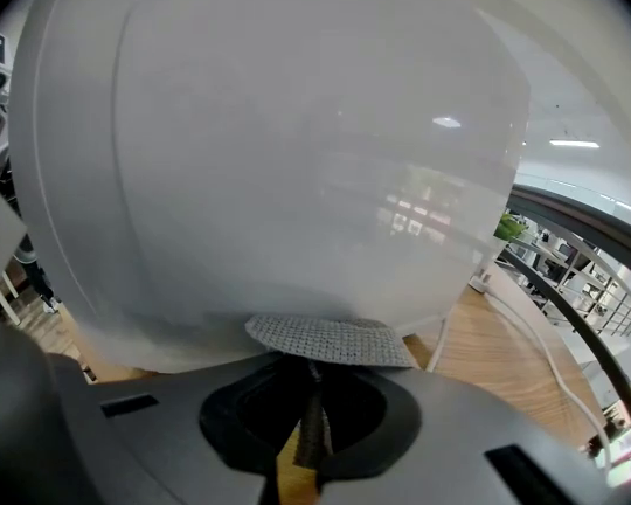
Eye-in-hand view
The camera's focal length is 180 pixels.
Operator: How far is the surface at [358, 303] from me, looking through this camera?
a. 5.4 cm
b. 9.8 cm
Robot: b
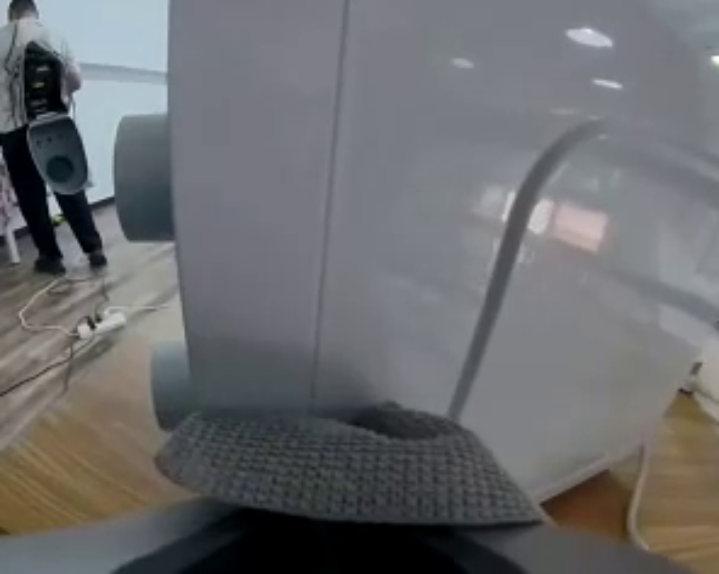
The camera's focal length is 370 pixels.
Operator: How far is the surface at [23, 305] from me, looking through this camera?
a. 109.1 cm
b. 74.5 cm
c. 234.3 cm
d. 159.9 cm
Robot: d
